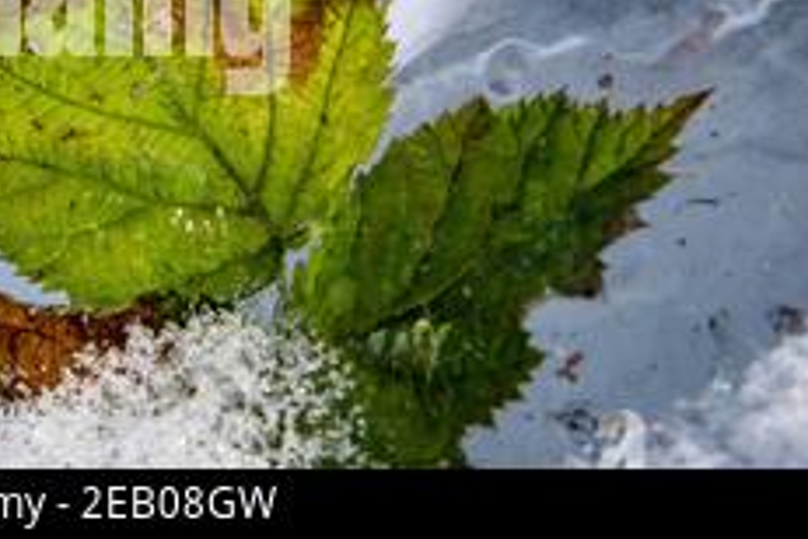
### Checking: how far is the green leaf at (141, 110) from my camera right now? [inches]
14.2

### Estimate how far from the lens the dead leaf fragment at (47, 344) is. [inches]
14.7

